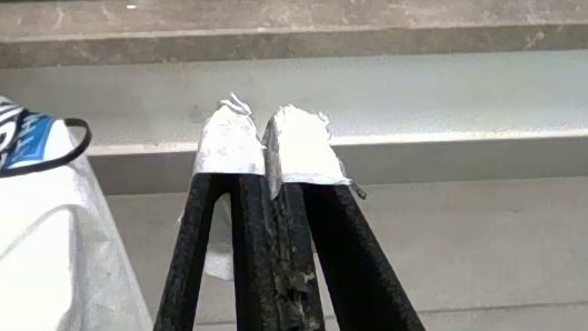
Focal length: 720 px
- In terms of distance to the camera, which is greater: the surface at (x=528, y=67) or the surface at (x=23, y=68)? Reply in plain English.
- Of the surface at (x=528, y=67) and the surface at (x=23, y=68), the camera is farther from the surface at (x=528, y=67).
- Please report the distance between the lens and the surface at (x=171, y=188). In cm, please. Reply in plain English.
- Relative to the camera, the surface at (x=171, y=188) sits at a depth of 102.3 cm.
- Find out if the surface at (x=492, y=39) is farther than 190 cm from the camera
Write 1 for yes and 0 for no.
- 0
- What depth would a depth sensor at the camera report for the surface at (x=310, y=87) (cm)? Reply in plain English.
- In this image, the depth of the surface at (x=310, y=87) is roughly 96.1 cm.
